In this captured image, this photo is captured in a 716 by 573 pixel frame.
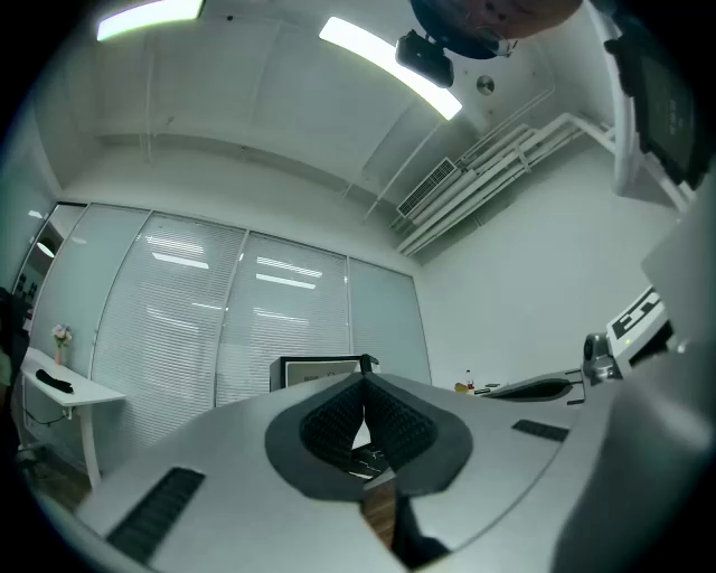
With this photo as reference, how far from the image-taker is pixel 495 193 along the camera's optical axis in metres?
1.53

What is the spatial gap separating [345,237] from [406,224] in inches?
46.99

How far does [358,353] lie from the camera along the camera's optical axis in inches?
61.16

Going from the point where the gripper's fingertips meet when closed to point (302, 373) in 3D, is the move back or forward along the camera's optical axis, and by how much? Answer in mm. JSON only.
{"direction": "forward", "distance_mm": 736}

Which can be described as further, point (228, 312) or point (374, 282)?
point (374, 282)

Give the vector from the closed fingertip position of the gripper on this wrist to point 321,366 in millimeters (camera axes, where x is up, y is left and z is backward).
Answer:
(-341, 196, -667)

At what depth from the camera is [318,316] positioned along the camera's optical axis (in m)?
1.50

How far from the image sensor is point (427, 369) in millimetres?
1907

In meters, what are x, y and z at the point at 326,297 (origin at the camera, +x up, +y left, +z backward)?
(-0.105, 0.329, -1.628)

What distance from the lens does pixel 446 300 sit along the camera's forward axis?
2.23 meters

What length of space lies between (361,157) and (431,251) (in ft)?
5.77

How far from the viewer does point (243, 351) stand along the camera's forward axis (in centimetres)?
106.7

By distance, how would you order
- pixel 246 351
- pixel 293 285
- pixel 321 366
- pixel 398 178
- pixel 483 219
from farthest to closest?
pixel 398 178
pixel 483 219
pixel 293 285
pixel 246 351
pixel 321 366

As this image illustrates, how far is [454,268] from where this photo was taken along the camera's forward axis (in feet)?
7.26

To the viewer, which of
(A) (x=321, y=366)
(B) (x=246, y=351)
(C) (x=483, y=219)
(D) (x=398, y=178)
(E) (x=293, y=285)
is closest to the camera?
(A) (x=321, y=366)

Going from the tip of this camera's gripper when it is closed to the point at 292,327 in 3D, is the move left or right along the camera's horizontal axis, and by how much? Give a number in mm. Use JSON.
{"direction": "left", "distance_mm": 572}

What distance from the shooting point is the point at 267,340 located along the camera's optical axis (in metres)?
1.20

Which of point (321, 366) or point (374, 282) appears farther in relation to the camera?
point (374, 282)

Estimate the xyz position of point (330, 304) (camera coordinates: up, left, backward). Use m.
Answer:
(-0.180, 0.283, -1.616)

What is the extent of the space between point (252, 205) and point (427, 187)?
2.01 metres

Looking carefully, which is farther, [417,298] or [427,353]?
[417,298]

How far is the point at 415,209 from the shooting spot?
6.613 feet

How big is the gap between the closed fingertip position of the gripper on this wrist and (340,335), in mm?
1496

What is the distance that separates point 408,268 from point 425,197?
1060mm

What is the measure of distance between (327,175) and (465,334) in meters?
2.91

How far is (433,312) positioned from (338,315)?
59.41 inches

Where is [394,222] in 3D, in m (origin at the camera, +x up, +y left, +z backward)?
(1.062, -0.568, -2.660)
